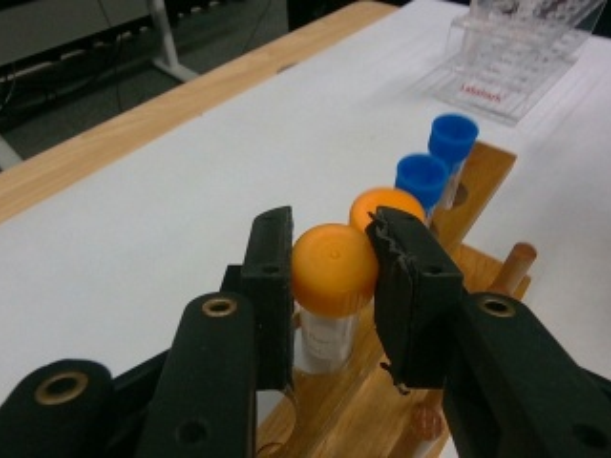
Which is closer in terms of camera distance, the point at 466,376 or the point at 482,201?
the point at 466,376

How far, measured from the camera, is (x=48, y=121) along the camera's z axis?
152.1 cm

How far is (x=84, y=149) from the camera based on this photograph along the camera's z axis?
1.273 feet

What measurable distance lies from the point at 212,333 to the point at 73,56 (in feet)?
7.352

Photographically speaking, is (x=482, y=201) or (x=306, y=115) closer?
(x=482, y=201)

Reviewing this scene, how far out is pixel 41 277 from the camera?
258 mm

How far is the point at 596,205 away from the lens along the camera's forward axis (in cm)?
29.6

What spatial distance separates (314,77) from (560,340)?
12.97 inches

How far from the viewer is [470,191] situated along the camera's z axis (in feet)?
0.594

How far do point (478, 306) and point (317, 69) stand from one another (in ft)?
1.380

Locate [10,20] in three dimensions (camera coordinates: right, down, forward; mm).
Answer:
(-952, -675, 1302)

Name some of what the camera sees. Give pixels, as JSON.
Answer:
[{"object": "clear tube", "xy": [331, 270]}]

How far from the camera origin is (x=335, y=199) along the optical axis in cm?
30.5

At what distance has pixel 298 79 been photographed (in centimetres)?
43.1

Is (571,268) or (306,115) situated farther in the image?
(306,115)

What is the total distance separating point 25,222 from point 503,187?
0.350 m

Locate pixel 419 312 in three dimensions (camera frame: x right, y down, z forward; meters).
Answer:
(0.020, 0.014, 0.072)

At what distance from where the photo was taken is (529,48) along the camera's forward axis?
0.334m
